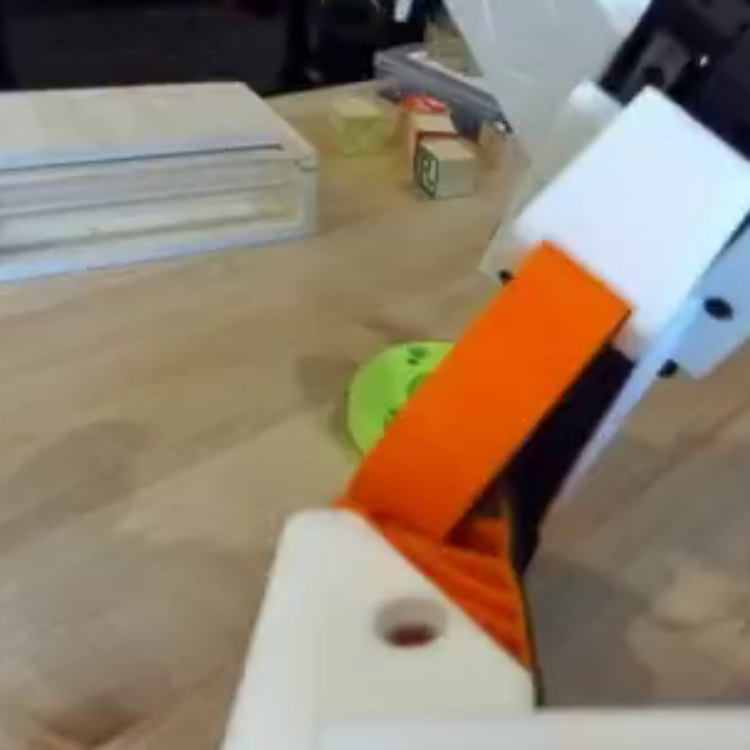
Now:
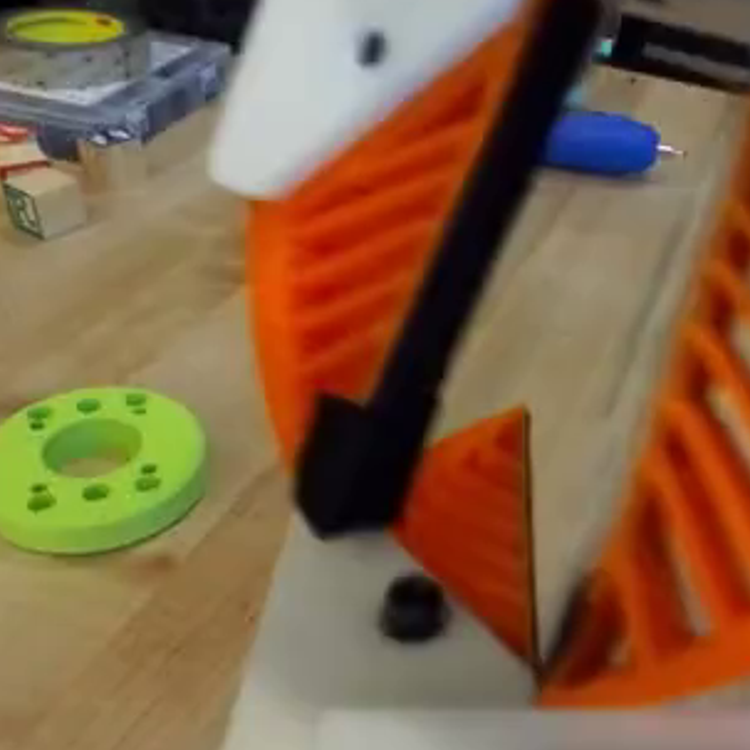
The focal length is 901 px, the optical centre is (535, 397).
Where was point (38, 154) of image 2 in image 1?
[449, 127]
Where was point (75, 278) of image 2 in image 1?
[452, 236]
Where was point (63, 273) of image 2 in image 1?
[443, 230]
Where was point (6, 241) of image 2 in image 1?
[406, 192]
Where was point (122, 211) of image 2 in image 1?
[500, 191]
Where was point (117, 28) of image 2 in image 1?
hidden
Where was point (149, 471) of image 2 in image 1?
hidden
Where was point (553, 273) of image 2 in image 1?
out of view
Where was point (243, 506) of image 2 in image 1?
hidden
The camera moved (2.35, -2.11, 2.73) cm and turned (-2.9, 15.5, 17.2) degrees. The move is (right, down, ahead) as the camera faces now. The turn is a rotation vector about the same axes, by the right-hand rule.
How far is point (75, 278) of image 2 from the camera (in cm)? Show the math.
Match in image 1: (452, 236)
Lens distortion: small
Without the rotation = (452, 236) rotated by (2.9, -15.5, -17.2) degrees = (138, 248)
Shift in x = 138 − 75 = 63 px
Pixels from centre = 138 − 535 = -397 px
Depth = (focal length × move right − pixels from centre × move ahead) ÷ shift = (901 × 2.35 − (-397) × 2.73) ÷ 63 = (2117.35 − (-1083.81)) ÷ 63 = 3201.16 ÷ 63 = 50.8 cm
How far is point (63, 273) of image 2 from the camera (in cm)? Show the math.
Match in image 1: (443, 230)
Lens distortion: small
Without the rotation = (443, 230) rotated by (2.9, -15.5, -17.2) degrees = (126, 245)
Shift in x = 126 − 63 = 63 px
Pixels from centre = 126 − 535 = -409 px
Depth = (focal length × move right − pixels from centre × move ahead) ÷ shift = (901 × 2.35 − (-409) × 2.73) ÷ 63 = (2117.35 − (-1116.57)) ÷ 63 = 3233.92 ÷ 63 = 51.3 cm
